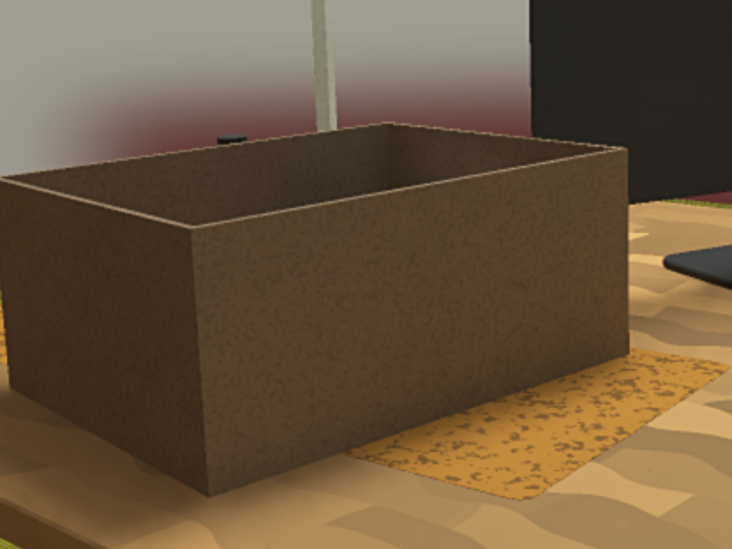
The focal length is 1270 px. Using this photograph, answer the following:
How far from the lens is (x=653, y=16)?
1160 millimetres

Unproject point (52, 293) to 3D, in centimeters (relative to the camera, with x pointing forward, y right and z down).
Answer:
(93.2, -22.8, 1.4)

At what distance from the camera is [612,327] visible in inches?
40.13

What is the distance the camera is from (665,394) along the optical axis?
37.05 inches

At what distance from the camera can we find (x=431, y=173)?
46.53 inches

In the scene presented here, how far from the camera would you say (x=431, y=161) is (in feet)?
3.87

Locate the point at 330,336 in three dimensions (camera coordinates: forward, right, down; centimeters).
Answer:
(83.8, -2.3, 4.0)

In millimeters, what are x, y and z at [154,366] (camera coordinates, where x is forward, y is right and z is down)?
(825, -136, 59)

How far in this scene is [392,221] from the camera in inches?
33.69

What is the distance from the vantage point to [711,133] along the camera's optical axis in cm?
121.4

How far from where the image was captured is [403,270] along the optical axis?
86.9 centimetres

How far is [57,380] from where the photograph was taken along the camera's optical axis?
95.1cm
